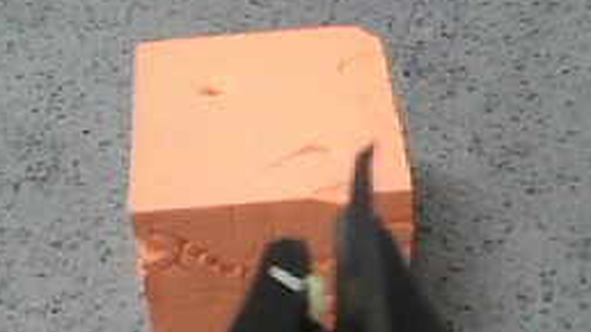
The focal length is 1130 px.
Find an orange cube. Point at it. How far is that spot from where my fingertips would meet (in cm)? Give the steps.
Where the fingertips would meet: pixel (340, 321), depth ≈ 11.7 cm
Orange cube: pixel (253, 143), depth ≈ 26.1 cm
Ahead = object depth − fingertip depth = 26.1 − 11.7 = 14.4 cm
Right of the fingertips ≈ -1.7 cm
Down from the fingertips ≈ -0.2 cm
Total distance = √(ahead² + right² + down²) = √(14.4² + (-1.7)² + (-0.2)²) = 14.5 cm
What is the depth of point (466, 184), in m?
0.330
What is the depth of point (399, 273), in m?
0.102
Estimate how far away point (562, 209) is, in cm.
32.1
